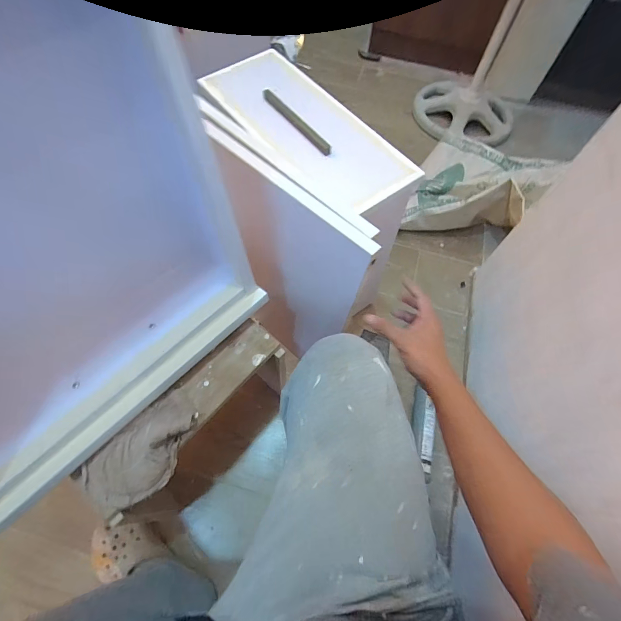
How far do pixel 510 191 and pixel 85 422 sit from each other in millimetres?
1141

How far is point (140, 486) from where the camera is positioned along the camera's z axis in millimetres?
479

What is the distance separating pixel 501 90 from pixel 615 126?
4.052 ft

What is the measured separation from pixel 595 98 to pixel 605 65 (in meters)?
0.120

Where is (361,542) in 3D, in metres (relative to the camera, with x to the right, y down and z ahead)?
(0.055, 0.250, 0.370)

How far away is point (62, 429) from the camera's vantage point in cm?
45.4

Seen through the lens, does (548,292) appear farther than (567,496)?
Yes

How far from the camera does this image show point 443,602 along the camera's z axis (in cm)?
38.2

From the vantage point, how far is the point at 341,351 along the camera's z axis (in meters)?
0.416

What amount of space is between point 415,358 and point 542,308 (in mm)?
389

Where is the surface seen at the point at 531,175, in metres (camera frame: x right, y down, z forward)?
(0.717, -0.440, 1.112)

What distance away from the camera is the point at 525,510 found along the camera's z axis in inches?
13.72

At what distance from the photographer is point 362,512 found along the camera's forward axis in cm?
37.5

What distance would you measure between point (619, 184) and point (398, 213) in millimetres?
347

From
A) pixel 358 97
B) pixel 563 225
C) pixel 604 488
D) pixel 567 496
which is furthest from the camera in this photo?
pixel 358 97

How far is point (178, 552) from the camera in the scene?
2.351 feet

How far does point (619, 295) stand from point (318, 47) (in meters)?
1.741

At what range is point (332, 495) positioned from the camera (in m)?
0.377

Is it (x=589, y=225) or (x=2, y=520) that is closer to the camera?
(x=2, y=520)

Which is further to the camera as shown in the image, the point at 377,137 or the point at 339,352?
the point at 377,137

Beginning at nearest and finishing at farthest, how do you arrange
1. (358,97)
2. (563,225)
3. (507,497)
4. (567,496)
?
(507,497) < (567,496) < (563,225) < (358,97)

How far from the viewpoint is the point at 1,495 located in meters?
0.426

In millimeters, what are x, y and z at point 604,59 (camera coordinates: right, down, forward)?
(1104, -942, 1287)
